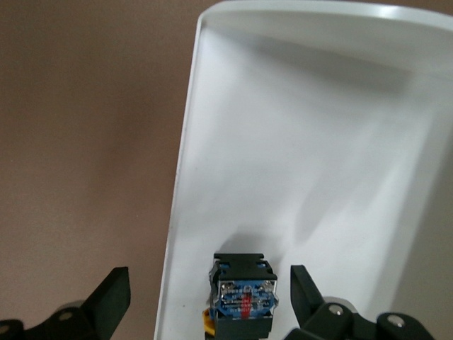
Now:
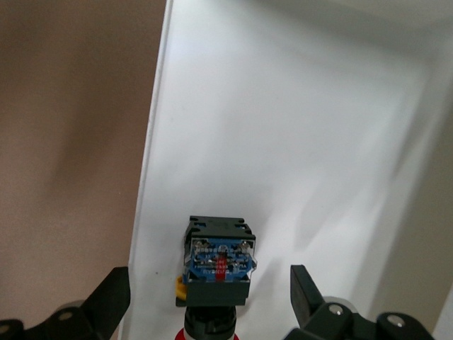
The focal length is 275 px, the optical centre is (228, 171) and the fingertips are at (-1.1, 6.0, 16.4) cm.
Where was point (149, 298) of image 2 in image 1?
[178, 329]
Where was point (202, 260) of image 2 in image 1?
[229, 300]
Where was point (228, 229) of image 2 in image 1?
[251, 268]
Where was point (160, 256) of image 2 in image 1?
[186, 289]
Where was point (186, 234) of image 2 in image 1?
[212, 273]
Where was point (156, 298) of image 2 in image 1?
[183, 329]
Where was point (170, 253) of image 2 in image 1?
[196, 287]
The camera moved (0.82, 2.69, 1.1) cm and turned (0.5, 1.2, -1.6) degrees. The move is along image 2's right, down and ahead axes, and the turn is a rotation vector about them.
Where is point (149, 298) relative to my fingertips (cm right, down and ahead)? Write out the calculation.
Same point in image 1: (178, 329)
Lens distortion: small
Corrected for the turn = (178, 329) rotated by (-0.5, -1.2, 1.6) degrees = (167, 331)
Disparity in y = 331 − 298 = 33 px
Pixels from centre = 331 − 171 = 160 px
Depth = (focal length × move down − pixels from centre × move ahead) ÷ disparity = (275 × 2.69 − 160 × 1.1) ÷ 33 = (739.75 − 176) ÷ 33 = 563.75 ÷ 33 = 17.1 cm
Right of the camera = (x − centre x) × depth ÷ focal length = (149 − 228) × 17.1 ÷ 275 = -4.9 cm
Down from the camera = (y − centre y) × depth ÷ focal length = (298 − 171) × 17.1 ÷ 275 = 7.9 cm
Offset = (right, down, depth) − fingertips = (-4.9, 7.9, 17.1) − (-1.1, 6.0, 16.4) = (-3.8, 1.9, 0.7) cm
Between the fingers? no
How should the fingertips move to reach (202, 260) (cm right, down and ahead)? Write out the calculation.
Same point in image 1: (229, 300)
Lens distortion: small
Corrected for the turn = (229, 300) rotated by (-0.5, -1.2, 1.6) degrees = (220, 303)
Disparity in y = 303 − 260 = 43 px
Pixels from centre = 303 − 171 = 132 px
Depth = (focal length × move down − pixels from centre × move ahead) ÷ disparity = (275 × 2.69 − 132 × 1.1) ÷ 43 = (739.75 − 145.2) ÷ 43 = 594.55 ÷ 43 = 13.8 cm
Right of the camera = (x − centre x) × depth ÷ focal length = (202 − 228) × 13.8 ÷ 275 = -1.3 cm
Down from the camera = (y − centre y) × depth ÷ focal length = (260 − 171) × 13.8 ÷ 275 = 4.5 cm
Offset = (right, down, depth) − fingertips = (-1.3, 4.5, 13.8) − (-1.1, 6.0, 16.4) = (-0.2, -1.5, -2.6) cm
Between the fingers? maybe
